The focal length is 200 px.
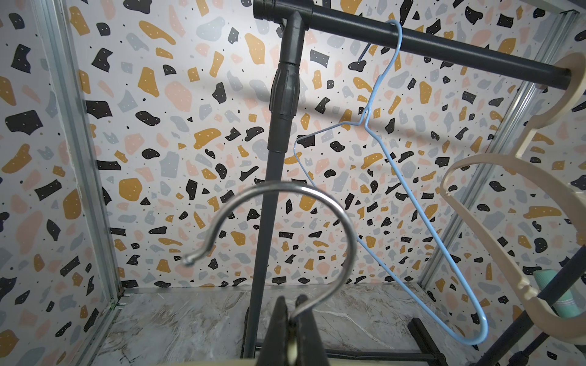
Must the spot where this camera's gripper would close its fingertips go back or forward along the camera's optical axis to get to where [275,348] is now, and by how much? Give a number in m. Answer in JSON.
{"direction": "back", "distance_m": 0.030}

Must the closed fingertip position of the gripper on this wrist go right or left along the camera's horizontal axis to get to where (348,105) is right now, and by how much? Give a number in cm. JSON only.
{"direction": "right", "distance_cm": 16.7}

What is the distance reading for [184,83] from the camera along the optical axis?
0.469 m

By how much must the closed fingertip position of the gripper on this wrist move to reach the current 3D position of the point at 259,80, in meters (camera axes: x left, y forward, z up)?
(0.074, 0.408, 0.302)

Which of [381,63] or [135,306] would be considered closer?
[381,63]

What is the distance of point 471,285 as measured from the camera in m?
0.765

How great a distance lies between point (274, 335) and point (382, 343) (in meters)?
0.761

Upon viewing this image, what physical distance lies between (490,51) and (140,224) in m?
0.768

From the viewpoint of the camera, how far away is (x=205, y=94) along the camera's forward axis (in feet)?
1.596

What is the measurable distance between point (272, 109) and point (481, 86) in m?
0.757

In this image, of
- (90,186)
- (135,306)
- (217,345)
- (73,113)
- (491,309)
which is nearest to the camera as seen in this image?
(73,113)

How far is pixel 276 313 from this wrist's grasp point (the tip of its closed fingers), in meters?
0.016

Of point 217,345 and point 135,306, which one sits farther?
point 135,306

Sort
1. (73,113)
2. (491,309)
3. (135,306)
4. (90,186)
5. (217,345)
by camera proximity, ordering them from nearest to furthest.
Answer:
(73,113) < (90,186) < (217,345) < (135,306) < (491,309)

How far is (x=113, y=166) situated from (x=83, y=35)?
0.826 ft

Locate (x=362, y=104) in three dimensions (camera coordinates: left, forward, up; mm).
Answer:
(-207, 585, 229)

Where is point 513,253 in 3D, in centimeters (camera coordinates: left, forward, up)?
(-73.0, 66.5, -19.2)

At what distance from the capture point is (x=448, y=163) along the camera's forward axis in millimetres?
720

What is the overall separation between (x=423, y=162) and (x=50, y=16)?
965 mm

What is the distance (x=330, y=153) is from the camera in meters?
0.622

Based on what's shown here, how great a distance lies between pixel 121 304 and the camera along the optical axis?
60.3 cm

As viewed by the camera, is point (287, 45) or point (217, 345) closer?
point (287, 45)

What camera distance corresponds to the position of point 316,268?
79.7 centimetres

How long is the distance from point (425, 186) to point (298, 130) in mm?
518

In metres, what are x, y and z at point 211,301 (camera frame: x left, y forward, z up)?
(0.252, 0.659, -0.333)

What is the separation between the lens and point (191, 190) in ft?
1.875

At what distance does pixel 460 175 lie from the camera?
750mm
